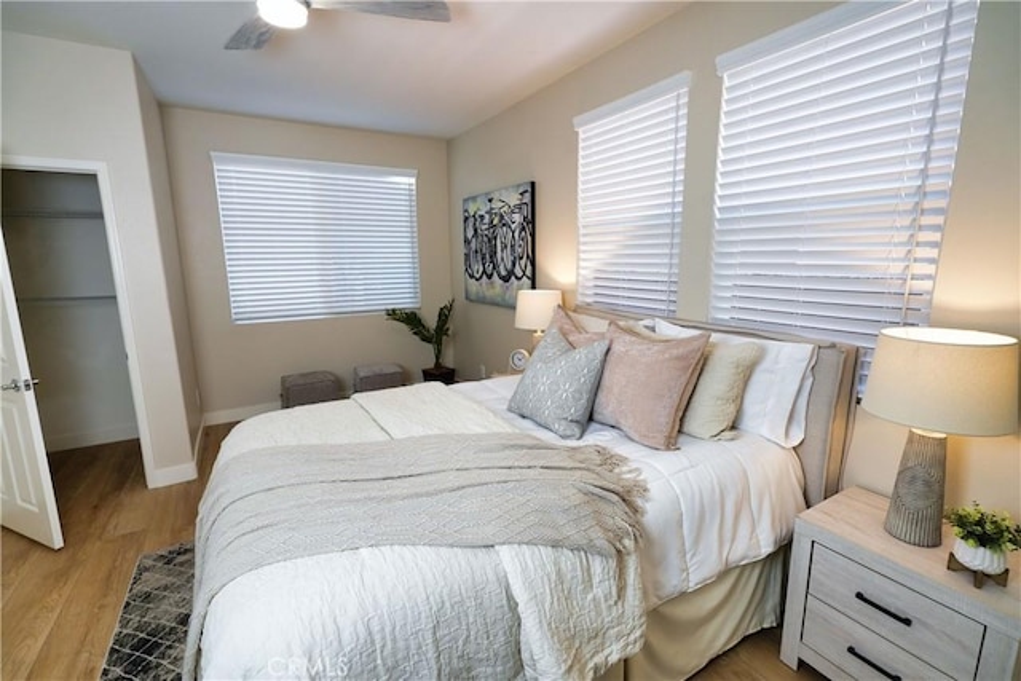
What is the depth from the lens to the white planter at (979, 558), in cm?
115.5
